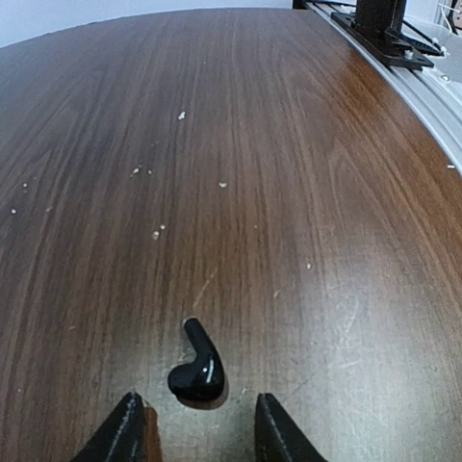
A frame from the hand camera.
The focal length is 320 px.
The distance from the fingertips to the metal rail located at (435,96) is 0.312 meters.
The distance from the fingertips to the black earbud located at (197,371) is 0.013 meters.
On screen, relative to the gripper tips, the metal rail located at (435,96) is higher.
